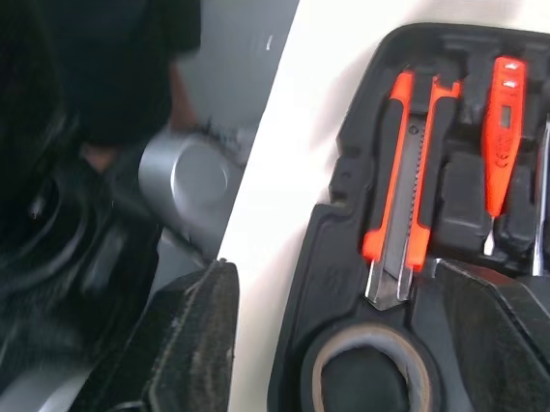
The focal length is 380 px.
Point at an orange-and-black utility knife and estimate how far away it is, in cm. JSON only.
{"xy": [419, 113], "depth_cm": 20.0}
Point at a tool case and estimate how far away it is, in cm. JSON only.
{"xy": [349, 357], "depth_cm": 15.2}
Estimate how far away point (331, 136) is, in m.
0.23
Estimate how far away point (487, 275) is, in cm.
8.4
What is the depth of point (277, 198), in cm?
20.8
